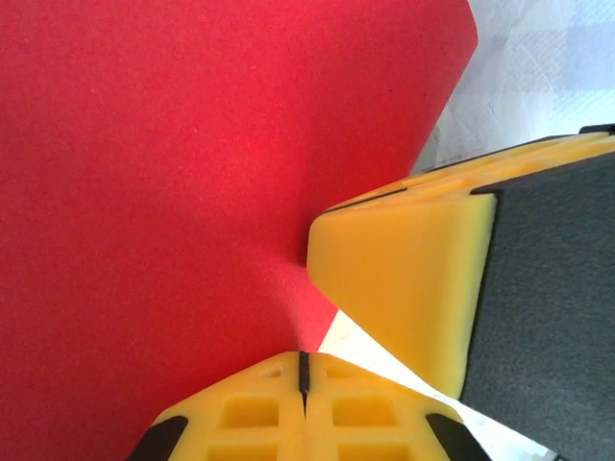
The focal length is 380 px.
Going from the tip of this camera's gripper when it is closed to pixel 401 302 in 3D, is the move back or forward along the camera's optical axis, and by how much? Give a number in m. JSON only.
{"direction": "back", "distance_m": 0.029}

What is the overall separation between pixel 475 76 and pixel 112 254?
115mm

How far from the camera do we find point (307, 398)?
68 millimetres

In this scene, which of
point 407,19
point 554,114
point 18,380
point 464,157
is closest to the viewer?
point 18,380

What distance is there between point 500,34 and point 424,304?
108mm

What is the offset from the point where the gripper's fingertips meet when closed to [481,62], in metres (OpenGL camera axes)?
(0.056, 0.089, -0.026)

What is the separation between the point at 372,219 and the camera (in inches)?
2.63

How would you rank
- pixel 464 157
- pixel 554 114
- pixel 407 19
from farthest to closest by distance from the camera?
pixel 554 114 → pixel 464 157 → pixel 407 19

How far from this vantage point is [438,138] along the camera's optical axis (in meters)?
0.113

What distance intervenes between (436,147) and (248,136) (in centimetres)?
6.6

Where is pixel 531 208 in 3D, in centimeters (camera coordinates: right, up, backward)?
(3.2, 0.3, -5.1)

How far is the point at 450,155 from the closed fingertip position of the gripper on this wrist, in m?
0.079

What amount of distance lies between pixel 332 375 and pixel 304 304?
18 millimetres

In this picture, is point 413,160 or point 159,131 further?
point 413,160

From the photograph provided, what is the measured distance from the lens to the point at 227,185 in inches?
2.79

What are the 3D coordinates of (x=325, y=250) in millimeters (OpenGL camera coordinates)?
(5, -4, -79)

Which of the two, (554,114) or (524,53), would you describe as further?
(554,114)

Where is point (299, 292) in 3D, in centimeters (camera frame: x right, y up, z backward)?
(-0.1, -1.4, -8.7)

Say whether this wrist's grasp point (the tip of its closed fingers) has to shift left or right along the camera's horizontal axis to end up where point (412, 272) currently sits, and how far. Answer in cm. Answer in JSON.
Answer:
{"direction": "right", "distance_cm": 1.7}

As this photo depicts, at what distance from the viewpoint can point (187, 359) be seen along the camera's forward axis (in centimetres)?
7.4

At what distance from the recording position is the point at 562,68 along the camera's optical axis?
16.1 cm

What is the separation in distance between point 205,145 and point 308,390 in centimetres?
4.9

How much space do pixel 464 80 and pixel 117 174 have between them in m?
0.103

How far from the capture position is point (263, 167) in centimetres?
7.5

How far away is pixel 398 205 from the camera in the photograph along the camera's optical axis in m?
0.063

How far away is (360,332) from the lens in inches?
4.31

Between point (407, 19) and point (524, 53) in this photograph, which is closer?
point (407, 19)
